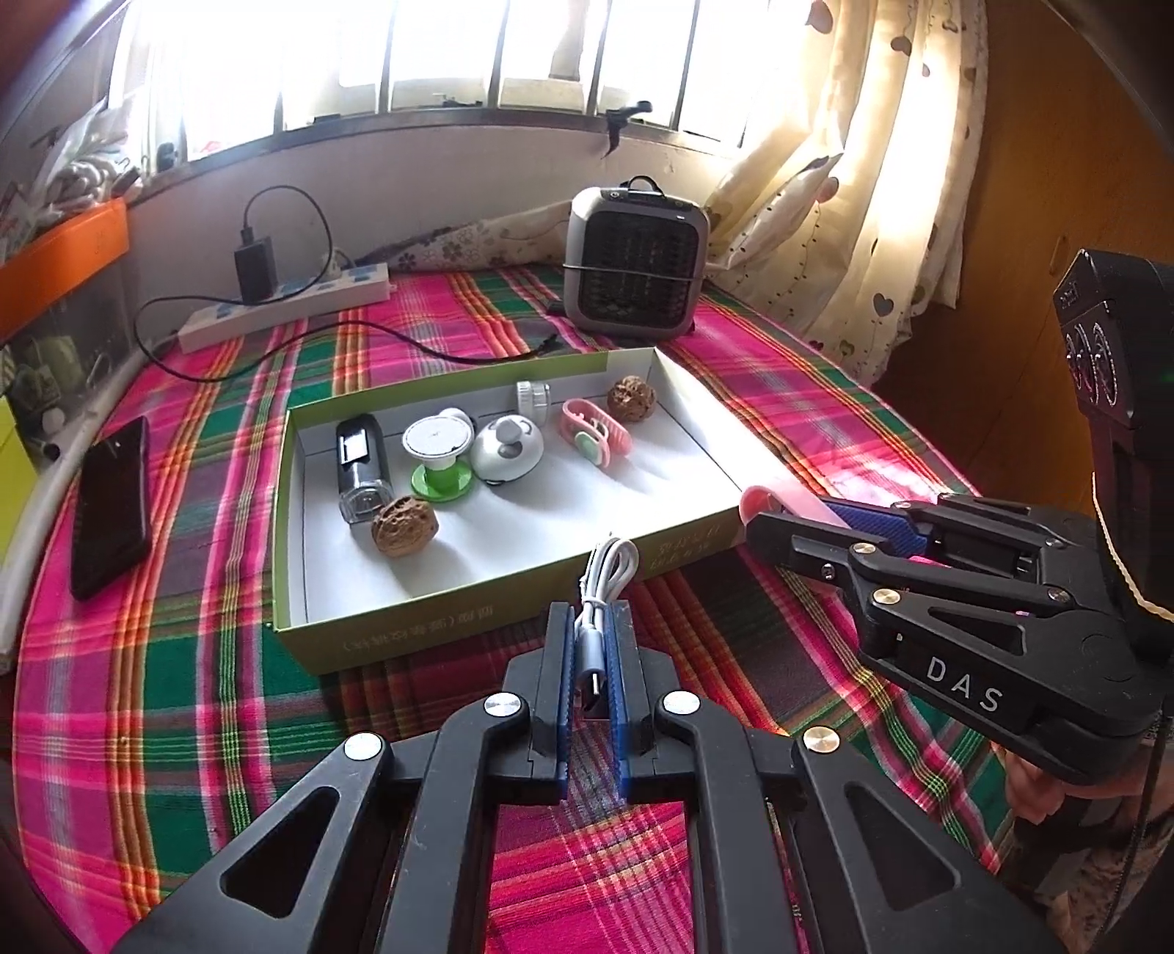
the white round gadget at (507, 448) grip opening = 3.9 cm
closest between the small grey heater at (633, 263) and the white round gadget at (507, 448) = the white round gadget
